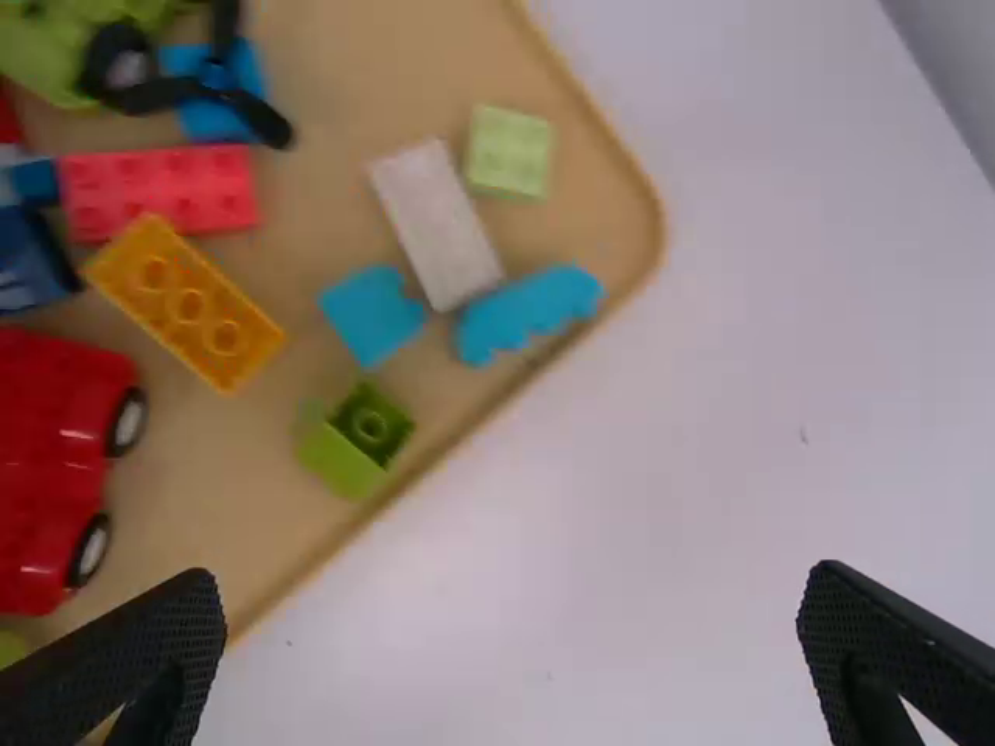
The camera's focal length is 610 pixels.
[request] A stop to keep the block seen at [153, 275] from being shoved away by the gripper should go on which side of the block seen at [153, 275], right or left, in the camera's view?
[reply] Left.
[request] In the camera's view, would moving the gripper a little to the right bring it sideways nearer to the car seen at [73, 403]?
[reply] No.
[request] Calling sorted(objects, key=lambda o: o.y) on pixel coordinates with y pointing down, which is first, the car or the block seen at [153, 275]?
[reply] The block.
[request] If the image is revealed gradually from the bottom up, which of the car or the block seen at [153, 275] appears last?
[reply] The block.
